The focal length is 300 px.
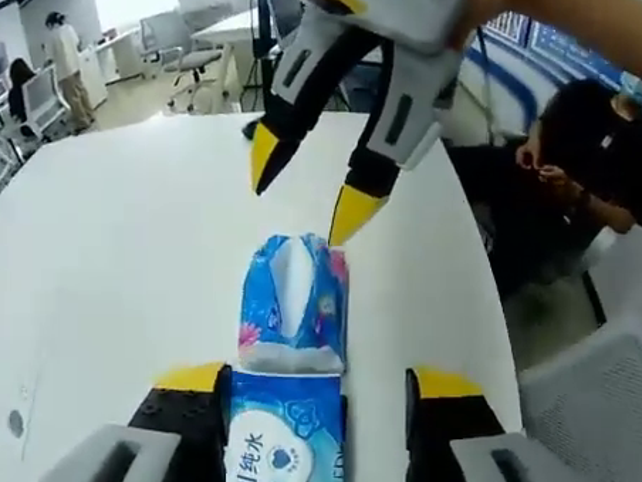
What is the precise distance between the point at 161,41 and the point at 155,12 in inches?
38.55

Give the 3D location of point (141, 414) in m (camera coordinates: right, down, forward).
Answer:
(-0.051, 0.050, 0.064)

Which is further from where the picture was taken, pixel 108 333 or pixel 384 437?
pixel 108 333

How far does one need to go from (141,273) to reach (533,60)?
7.804 ft

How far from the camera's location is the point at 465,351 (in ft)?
0.90

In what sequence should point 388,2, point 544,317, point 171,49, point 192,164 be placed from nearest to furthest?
point 388,2 < point 192,164 < point 544,317 < point 171,49

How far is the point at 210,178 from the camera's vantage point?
0.46 metres

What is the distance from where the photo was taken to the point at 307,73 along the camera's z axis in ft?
0.51

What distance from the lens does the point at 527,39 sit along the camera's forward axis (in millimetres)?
1387

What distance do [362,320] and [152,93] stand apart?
3437 millimetres

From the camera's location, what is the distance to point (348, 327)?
11.83 inches

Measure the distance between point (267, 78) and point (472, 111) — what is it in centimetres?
223.2

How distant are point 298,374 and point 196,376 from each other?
0.509 feet

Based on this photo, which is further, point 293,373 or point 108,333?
point 108,333

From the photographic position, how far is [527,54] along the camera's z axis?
4.703ft

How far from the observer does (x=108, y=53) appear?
266.1cm

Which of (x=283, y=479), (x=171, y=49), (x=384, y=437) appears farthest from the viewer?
(x=171, y=49)

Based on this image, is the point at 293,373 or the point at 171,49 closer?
the point at 293,373

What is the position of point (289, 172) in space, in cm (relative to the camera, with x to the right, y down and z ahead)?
(-5.0, -10.7, 46.3)

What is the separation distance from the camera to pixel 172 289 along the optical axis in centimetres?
32.6

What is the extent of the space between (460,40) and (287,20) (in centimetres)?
70.7

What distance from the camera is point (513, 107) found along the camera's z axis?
5.770 feet

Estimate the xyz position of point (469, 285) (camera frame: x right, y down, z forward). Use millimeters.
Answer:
(179, 54, 328)
